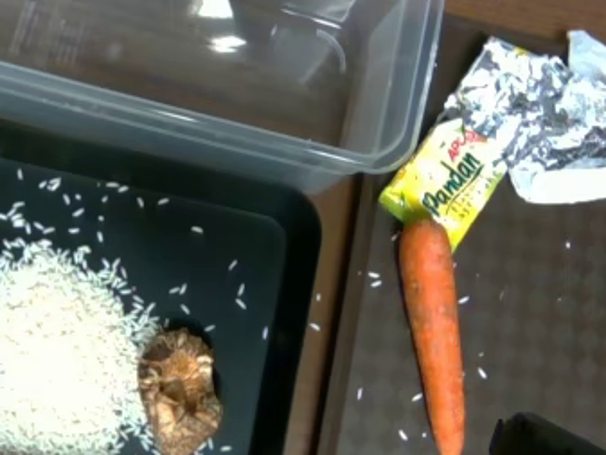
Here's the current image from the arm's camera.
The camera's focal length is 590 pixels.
Fill the blank with right or left so the sentence is correct for the camera view: 'The gripper is not to the ___ of the carrot.'
(A) right (B) left

A

If this photo were printed on thin paper and viewed from the front, which side would the carrot be on, right or left?
(A) left (B) right

B

